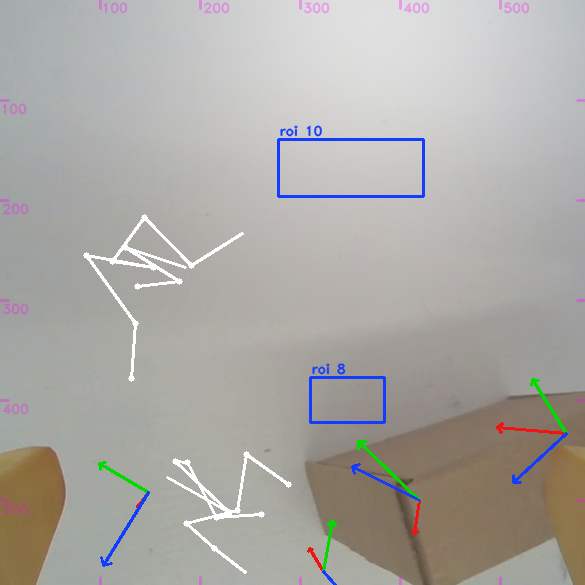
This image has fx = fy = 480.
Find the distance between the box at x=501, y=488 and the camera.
17.8 cm
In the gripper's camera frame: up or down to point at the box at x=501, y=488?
down
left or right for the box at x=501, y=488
right
